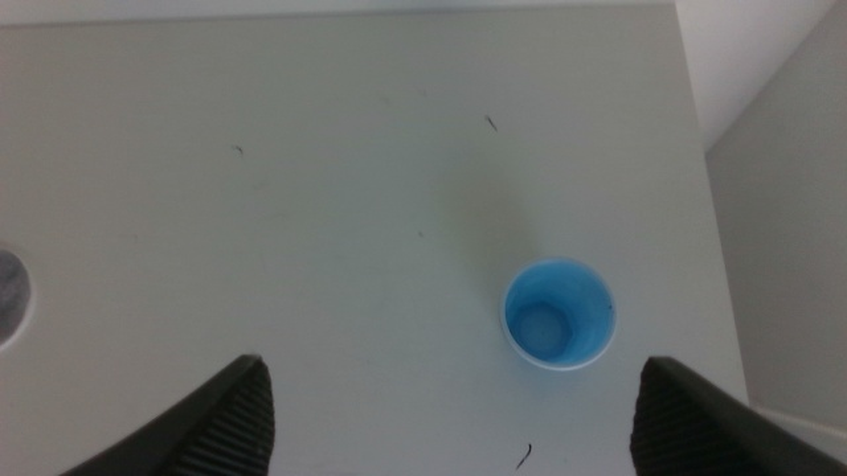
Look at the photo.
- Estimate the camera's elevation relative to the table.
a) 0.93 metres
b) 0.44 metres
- b
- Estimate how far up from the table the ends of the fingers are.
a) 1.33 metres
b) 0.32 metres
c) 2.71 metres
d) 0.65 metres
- b
